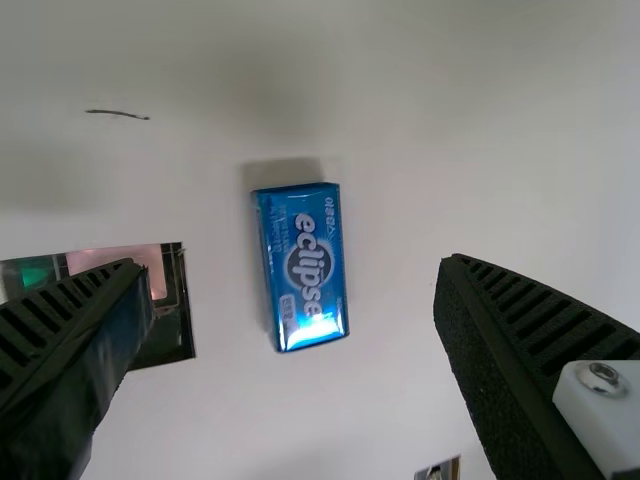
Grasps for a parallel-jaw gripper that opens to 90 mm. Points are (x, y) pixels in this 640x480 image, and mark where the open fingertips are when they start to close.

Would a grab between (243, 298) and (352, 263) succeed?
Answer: Yes

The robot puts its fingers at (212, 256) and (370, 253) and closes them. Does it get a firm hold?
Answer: Yes

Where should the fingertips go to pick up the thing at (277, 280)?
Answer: [[236, 275], [354, 252]]

